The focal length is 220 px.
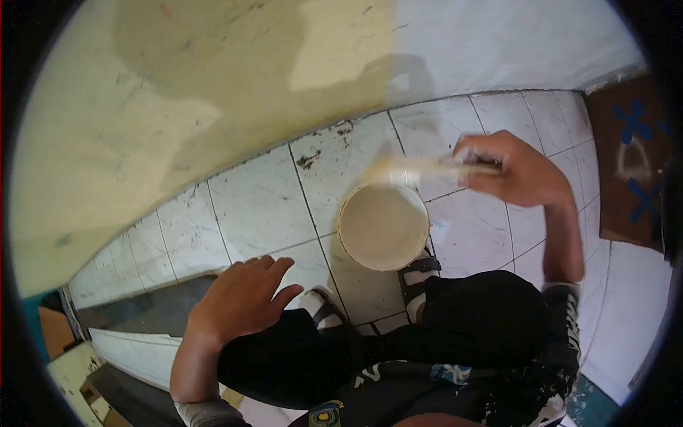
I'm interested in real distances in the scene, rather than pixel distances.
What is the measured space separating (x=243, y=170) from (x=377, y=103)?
1.432 feet

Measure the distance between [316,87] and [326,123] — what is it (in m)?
0.20

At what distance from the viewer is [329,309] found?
0.58 m

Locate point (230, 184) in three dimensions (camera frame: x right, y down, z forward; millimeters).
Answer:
(-356, -87, 606)

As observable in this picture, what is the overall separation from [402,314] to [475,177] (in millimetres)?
514

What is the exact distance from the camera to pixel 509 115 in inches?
23.08

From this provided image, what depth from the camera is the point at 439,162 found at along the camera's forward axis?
0.775ft

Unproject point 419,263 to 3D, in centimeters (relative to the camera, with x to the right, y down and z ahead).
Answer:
(19.5, 13.6, 55.3)

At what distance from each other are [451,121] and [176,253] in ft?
3.52

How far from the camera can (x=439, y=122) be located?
58.6 cm

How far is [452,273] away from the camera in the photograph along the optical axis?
59.1 cm

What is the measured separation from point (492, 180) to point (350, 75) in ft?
1.01

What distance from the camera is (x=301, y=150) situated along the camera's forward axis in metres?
0.60

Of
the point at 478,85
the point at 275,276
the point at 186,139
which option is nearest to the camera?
the point at 275,276

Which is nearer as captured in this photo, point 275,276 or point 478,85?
point 275,276

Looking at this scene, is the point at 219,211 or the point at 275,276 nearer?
the point at 275,276

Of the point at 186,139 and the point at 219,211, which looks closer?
the point at 186,139

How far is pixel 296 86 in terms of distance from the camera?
33.2 centimetres

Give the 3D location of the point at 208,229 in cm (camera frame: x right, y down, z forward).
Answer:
(-45.6, 5.7, 62.0)

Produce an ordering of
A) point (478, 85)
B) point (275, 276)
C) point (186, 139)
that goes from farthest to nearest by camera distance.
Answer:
point (478, 85) → point (186, 139) → point (275, 276)

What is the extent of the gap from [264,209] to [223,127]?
0.933 ft

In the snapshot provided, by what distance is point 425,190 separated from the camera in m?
0.60

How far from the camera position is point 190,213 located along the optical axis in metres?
0.62
